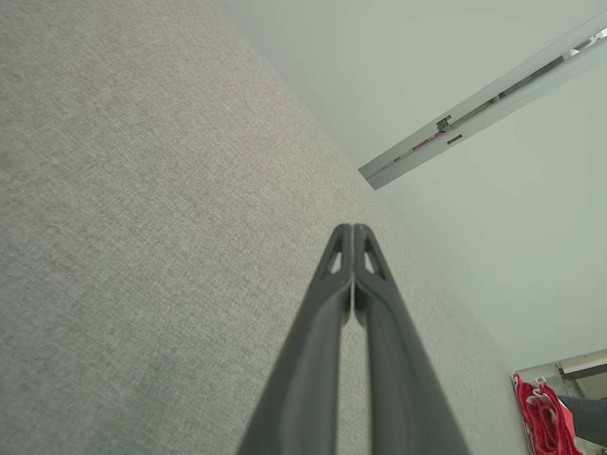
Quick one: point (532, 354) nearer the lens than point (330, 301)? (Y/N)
N

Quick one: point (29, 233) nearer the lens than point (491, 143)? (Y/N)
Y

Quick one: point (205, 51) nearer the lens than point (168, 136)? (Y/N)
N

